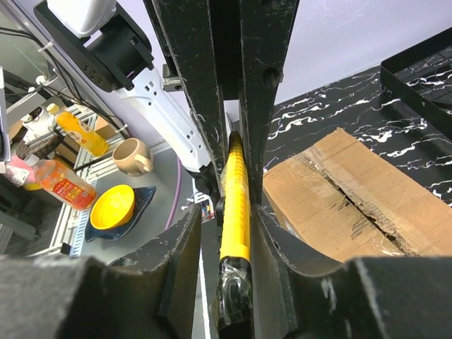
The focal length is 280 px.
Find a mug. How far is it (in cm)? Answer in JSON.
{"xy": [132, 157], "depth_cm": 73.5}
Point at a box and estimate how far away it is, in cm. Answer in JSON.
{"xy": [336, 195], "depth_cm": 35.0}
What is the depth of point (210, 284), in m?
0.53
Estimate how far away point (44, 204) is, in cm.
240.7
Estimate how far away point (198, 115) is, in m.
0.14
